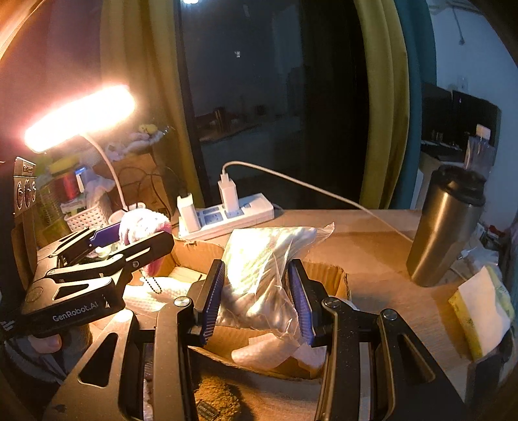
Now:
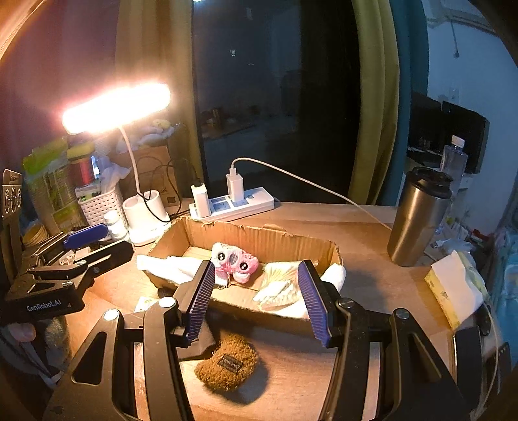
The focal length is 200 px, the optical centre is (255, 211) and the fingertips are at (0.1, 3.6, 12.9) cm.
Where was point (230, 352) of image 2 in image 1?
[206, 399]
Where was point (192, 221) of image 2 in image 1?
[174, 239]
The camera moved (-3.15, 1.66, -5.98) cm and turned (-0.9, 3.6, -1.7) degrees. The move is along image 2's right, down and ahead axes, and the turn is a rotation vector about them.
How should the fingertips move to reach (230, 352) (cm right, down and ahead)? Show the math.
In image 1: (206, 399)
Lens distortion: too large to triangulate
Estimated depth: about 18.0 cm
Right of the camera: about -2.8 cm
Down from the camera: about 15.6 cm
From the fingertips = (right, down, depth) - fingertips = (-2.8, 15.6, 18.0) - (0.1, 3.6, 12.9) = (-2.9, 12.0, 5.1) cm
If I closed now, would that point be between the fingertips? no
